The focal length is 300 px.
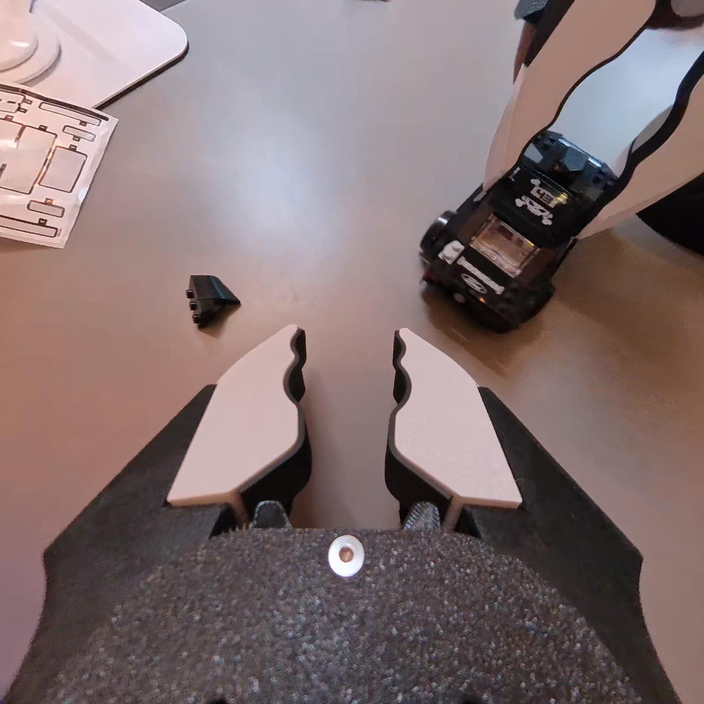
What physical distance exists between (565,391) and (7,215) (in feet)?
1.104

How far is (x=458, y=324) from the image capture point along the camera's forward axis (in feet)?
0.604

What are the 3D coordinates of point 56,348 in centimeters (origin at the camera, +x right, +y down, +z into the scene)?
(-15.4, -0.2, 15.4)

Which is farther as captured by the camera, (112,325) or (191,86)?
(191,86)

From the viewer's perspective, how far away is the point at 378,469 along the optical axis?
152 mm

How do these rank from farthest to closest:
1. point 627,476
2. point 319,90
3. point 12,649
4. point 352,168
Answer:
point 319,90, point 352,168, point 627,476, point 12,649

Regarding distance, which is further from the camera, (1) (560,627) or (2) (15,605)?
(2) (15,605)

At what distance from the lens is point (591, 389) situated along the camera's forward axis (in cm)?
17.9

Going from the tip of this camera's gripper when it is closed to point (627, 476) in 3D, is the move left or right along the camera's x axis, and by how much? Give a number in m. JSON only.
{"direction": "right", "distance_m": 0.155}

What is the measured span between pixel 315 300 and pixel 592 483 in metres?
0.185

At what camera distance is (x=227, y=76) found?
0.231 metres

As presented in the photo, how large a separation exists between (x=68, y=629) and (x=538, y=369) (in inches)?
8.23

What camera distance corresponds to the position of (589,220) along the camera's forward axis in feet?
0.527

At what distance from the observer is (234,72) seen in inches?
9.17

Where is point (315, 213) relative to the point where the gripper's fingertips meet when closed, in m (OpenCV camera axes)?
(-0.024, -0.084, 0.056)

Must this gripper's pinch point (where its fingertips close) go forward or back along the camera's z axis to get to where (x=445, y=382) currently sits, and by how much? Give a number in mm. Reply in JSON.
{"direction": "back", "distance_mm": 49}

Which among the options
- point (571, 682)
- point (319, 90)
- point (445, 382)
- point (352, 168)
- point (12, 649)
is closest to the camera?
point (571, 682)

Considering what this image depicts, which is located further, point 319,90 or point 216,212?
point 319,90

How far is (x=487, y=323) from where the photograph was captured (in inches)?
6.82

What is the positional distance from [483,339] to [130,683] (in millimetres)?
188

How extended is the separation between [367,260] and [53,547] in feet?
0.684

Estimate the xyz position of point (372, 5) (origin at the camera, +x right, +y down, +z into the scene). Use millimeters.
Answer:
(20, -329, 281)

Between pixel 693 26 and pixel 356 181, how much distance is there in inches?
18.44

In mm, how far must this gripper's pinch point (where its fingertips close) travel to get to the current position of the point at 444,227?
85

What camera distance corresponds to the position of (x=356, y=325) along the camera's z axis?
0.176 m

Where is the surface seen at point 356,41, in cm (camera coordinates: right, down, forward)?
(0.4, -27.4, 26.1)

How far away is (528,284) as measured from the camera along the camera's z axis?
0.154 metres
